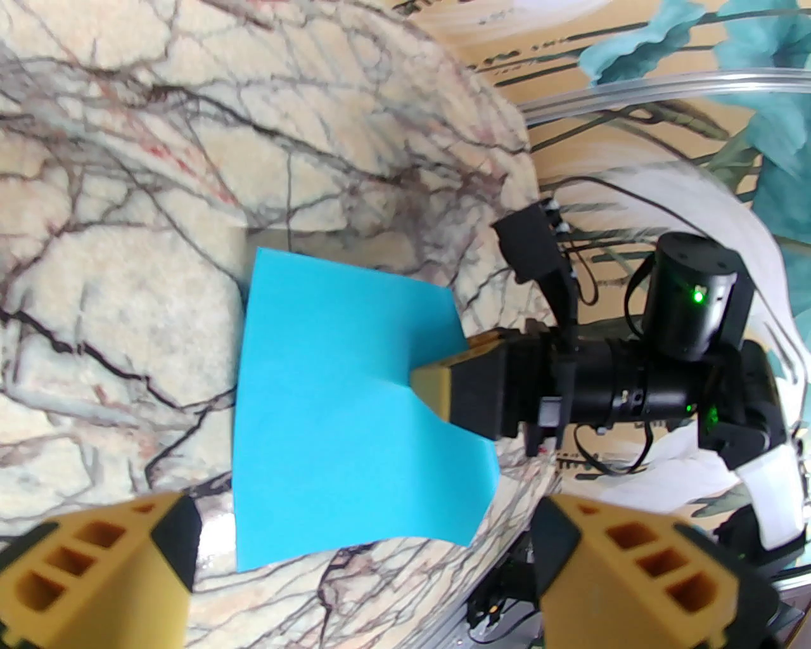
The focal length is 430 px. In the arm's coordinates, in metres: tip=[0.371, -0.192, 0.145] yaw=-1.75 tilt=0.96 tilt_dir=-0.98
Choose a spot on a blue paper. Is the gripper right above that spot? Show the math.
Blue paper: pixel (342, 458)
Going straight down, the gripper lands at: (145, 429)
Gap right in the picture ≈ 0.127 m
Gap up in the picture ≈ -0.026 m
Picture right, in the arm's axes = (cos(yaw), sin(yaw)) = (cos(-1.75), sin(-1.75)) = (-0.178, -0.984)
Picture up, in the arm's axes = (-sin(yaw), cos(yaw)) = (0.984, -0.178)
Move = gap right · picture right + gap up · picture up = 0.127 · (-0.178, -0.984) + (-0.026) · (0.984, -0.178) = (-0.048, -0.120) m
Goal = tip + move = (0.371, -0.192) + (-0.048, -0.120) = (0.323, -0.312) m
Length of the move = √((-0.048)² + (-0.120)²) = 0.129 m
Lined up (within 0.02 m)? 0.129 ≥ 0.02, so no
